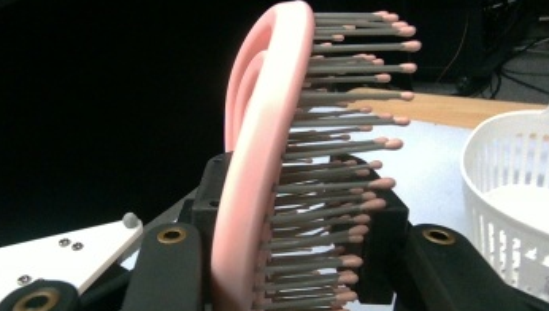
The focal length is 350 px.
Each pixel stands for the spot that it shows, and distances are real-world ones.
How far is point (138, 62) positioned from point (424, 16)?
114.8 centimetres

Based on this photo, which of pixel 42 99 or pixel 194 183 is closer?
pixel 42 99

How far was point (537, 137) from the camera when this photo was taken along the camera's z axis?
268 millimetres

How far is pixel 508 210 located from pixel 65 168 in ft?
3.496

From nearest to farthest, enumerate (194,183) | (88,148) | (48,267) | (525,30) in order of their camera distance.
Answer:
1. (48,267)
2. (88,148)
3. (194,183)
4. (525,30)

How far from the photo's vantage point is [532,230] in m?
0.193

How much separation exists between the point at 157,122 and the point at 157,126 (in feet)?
0.038

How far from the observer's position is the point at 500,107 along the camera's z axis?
47.1 cm

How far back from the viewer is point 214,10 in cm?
122.1

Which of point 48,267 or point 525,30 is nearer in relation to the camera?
point 48,267

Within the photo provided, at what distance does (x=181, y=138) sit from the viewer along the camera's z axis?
1280mm

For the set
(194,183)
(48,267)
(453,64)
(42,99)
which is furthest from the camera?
(453,64)

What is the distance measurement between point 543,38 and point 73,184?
2.174 metres

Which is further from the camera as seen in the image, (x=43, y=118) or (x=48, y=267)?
(x=43, y=118)

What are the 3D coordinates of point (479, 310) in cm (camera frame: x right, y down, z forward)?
(3.1, 2.4, 5.4)

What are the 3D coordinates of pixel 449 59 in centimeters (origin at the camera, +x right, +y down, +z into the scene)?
(74.5, -41.0, 153.2)

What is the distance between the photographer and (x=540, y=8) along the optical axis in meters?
1.749

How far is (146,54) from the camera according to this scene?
1085 millimetres

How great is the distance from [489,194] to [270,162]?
1.006 feet

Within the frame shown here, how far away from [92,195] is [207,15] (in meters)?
0.728

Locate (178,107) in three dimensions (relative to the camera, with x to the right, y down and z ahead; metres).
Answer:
(-0.347, -0.174, 1.227)

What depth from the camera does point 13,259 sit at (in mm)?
140

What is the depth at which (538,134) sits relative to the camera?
26.6 centimetres
